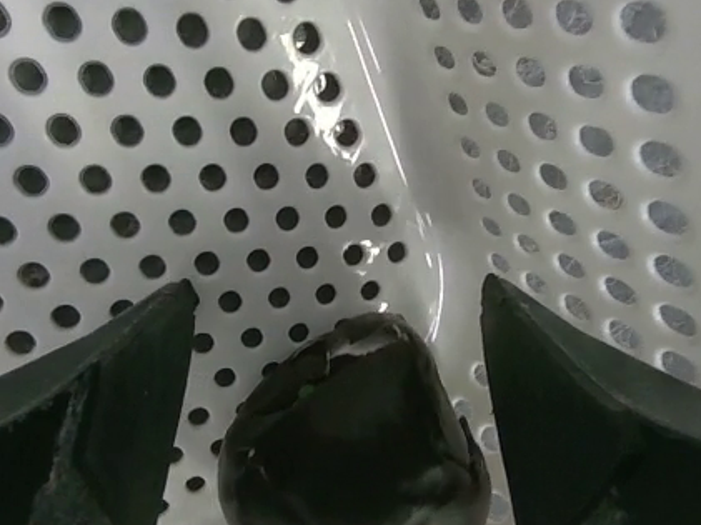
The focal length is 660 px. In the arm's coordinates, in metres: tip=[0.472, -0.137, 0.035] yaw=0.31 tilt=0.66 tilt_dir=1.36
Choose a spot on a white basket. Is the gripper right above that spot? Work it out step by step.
White basket: at (571, 12)
Where the gripper would land: (315, 274)
Gap right in the picture ≈ 0.024 m
Gap up in the picture ≈ 0.063 m
Picture right, in the arm's axes = (cos(yaw), sin(yaw)) = (cos(0.31), sin(0.31)) = (0.952, 0.305)
Picture up, in the arm's axes = (-sin(yaw), cos(yaw)) = (-0.305, 0.952)
Move = gap right × picture right + gap up × picture up = 0.024 × (0.952, 0.305) + 0.063 × (-0.305, 0.952) = (0.004, 0.067) m
New position = tip + move = (0.472, -0.137) + (0.004, 0.067) = (0.476, -0.070) m
Length of the move = √(0.004² + 0.067²) = 0.067 m
Lined up (within 0.02 m)? 0.067 ≥ 0.02, so no
